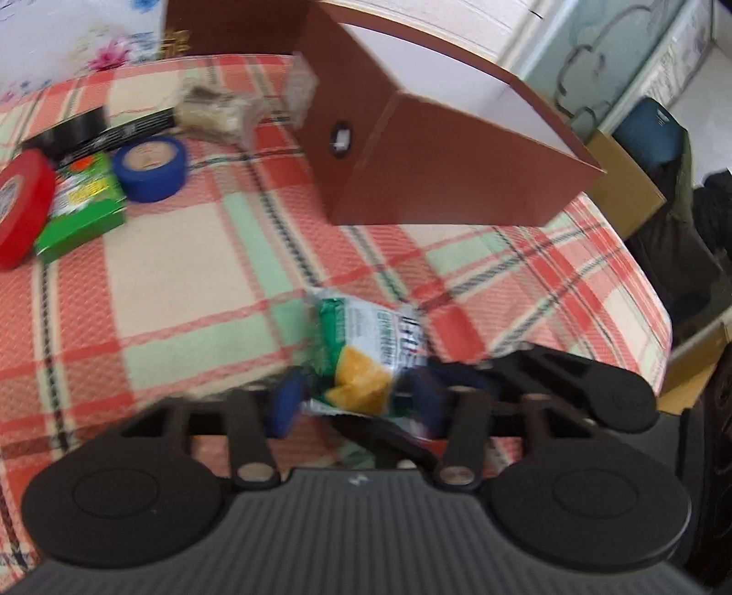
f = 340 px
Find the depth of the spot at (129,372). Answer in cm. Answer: Roughly 12.7 cm
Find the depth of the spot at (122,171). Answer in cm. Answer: Roughly 16.6 cm
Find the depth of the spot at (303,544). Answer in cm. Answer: Roughly 4.2 cm
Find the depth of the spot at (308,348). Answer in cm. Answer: Roughly 16.9 cm
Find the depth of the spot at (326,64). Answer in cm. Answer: Roughly 19.6 cm
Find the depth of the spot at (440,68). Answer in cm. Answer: Roughly 30.7 cm
